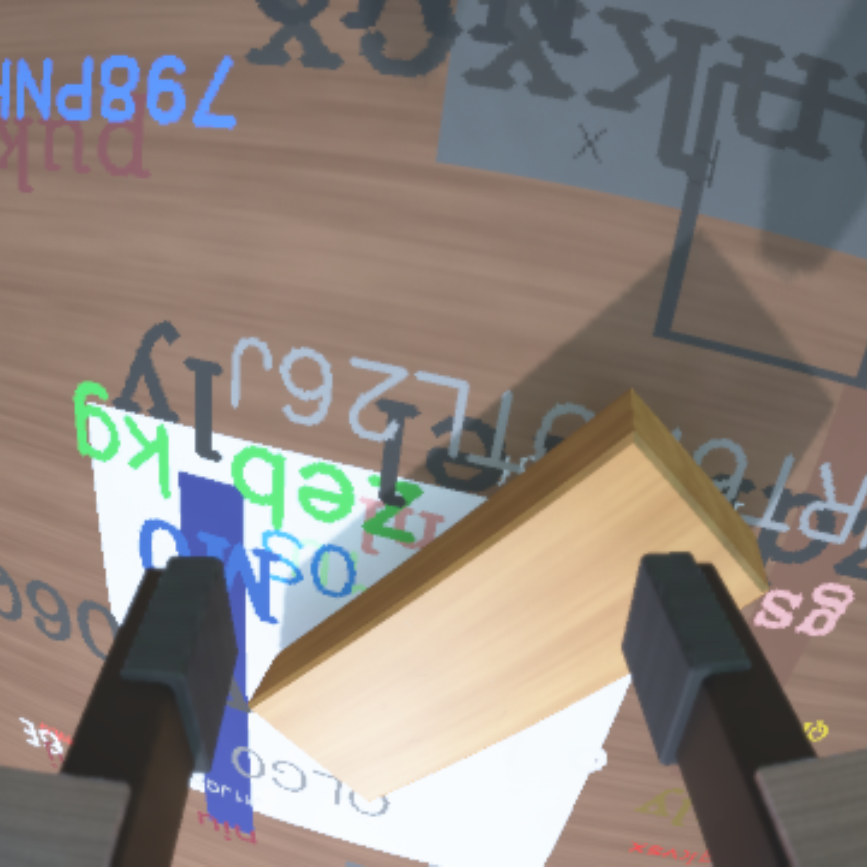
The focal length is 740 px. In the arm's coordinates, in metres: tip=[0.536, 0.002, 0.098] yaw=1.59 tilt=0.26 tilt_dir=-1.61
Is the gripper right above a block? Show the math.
Block: at (504, 608)
Going straight down, the gripper lands at: (483, 467)
Error right in the image ≈ 0.010 m
Error up in the image ≈ -0.019 m
Image right, in the arm's axes = (cos(yaw), sin(yaw)) = (cos(1.59), sin(1.59)) = (-0.019, 1.000)
Image up, in the arm's axes = (-sin(yaw), cos(yaw)) = (-1.000, -0.019)
Move = error right × image right + error up × image up = 0.010 × (-0.019, 1.000) + (-0.019) × (-1.000, -0.019) = (0.019, 0.010) m
Target = tip + move = (0.536, 0.002) + (0.019, 0.010) = (0.555, 0.012) m
Distance to move = √(0.019² + 0.010²) = 0.021 m
Lined up (within 0.02 m)? 0.021 ≥ 0.02, so no
